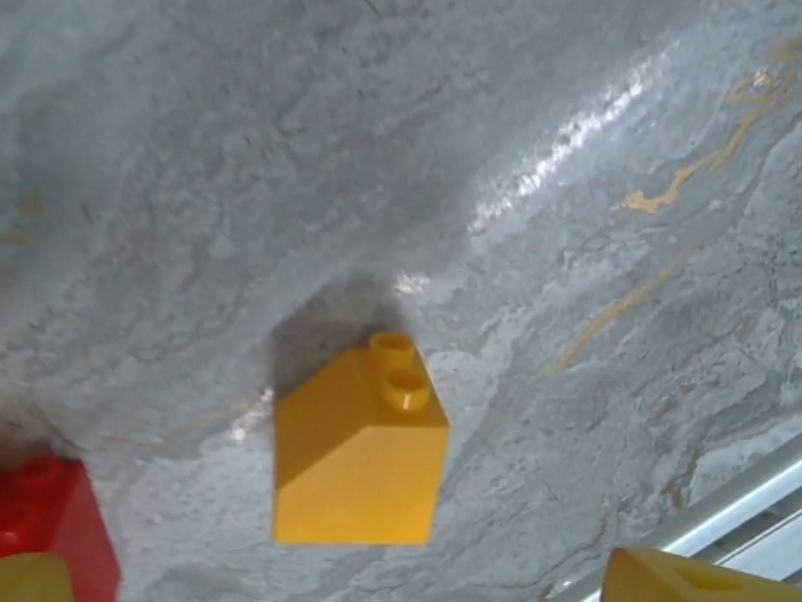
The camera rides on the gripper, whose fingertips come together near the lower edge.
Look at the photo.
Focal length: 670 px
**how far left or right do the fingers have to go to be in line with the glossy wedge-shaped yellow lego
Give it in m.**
right 0.005 metres

